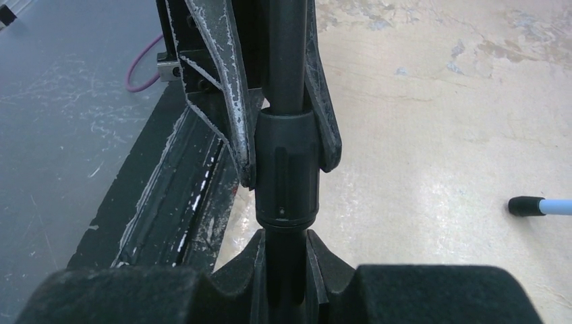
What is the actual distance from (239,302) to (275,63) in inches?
2.94

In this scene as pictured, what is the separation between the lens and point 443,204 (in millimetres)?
297

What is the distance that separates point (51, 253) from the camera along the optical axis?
30.6 centimetres

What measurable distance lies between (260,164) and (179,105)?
1.120 feet

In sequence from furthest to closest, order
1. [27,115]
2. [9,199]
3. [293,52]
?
[27,115]
[9,199]
[293,52]

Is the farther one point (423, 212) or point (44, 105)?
point (44, 105)

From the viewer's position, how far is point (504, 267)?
0.261 m

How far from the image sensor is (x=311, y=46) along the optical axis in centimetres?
11.0

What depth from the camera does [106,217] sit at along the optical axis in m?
0.321

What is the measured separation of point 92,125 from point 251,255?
0.404 meters

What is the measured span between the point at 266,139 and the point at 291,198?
0.023 metres

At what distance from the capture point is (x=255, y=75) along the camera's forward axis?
12.8 cm

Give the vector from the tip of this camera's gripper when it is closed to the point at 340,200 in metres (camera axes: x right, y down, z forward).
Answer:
(0.055, 0.001, 0.166)

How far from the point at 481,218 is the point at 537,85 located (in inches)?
8.38

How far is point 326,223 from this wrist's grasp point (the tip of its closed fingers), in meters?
0.161

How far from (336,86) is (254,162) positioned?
0.325m

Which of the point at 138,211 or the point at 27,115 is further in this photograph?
the point at 27,115

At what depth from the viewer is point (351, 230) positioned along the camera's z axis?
29.4 centimetres

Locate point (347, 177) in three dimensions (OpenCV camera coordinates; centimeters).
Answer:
(6.2, 1.3, 32.5)

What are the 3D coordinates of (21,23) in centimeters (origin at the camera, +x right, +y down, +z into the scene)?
(-51.5, -27.0, 55.5)

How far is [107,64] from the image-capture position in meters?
0.467

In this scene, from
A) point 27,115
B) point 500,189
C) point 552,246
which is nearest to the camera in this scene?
point 552,246

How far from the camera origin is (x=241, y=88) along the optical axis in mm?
102

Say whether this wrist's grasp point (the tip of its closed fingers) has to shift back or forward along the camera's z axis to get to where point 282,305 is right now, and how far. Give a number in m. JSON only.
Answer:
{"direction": "back", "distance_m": 0.030}

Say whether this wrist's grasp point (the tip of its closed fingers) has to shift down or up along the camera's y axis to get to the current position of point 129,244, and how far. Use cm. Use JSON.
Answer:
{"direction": "down", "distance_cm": 4.7}

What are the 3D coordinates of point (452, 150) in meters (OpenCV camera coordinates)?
(0.183, -0.017, 0.330)

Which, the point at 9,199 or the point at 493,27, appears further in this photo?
the point at 493,27
